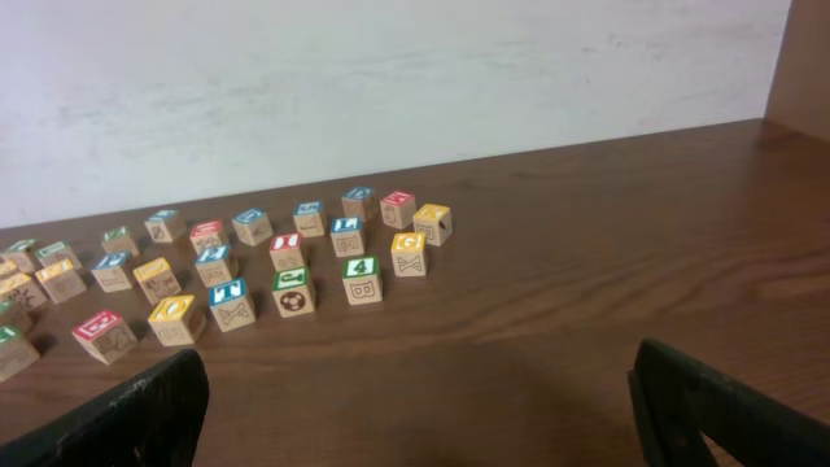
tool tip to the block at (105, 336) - 353 mm
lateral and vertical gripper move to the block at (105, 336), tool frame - left 250 mm, down 148 mm
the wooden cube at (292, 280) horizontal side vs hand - left
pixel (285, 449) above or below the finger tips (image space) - below
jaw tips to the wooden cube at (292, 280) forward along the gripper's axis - 244 mm
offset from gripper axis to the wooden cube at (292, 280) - left 105 mm, down 121 mm
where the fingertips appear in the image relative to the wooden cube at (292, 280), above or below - below
